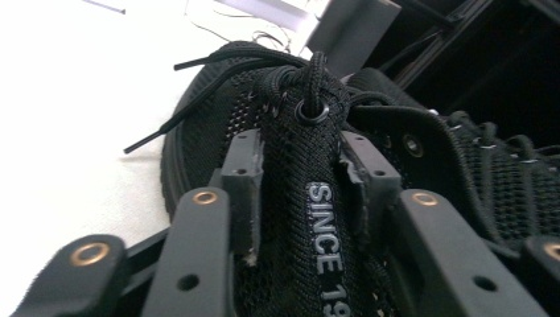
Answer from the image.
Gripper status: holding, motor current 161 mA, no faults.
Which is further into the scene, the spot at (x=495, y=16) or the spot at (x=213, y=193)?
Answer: The more distant is the spot at (x=495, y=16).
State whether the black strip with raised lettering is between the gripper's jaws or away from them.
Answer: It is between the gripper's jaws.
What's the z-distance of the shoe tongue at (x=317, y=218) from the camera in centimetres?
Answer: I'd estimate 9.5cm.
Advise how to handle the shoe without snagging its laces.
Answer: Keep the loose lace ends clear of the jaws
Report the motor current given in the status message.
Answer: 161 mA
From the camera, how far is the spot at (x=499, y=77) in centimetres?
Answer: About 97.4cm.
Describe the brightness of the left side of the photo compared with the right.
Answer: Left is very bright, right is dark
